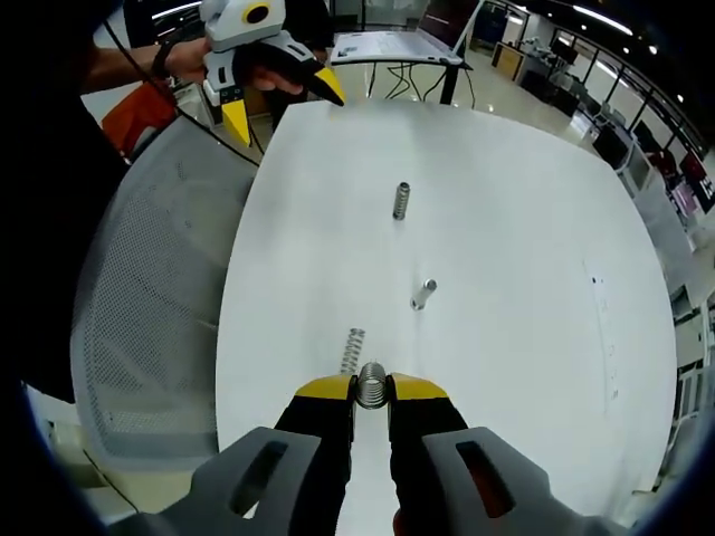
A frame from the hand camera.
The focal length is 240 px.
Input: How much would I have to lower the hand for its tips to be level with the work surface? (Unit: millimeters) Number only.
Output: 109
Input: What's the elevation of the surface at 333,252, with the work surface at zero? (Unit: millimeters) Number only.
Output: 0
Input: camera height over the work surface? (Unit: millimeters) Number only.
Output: 248
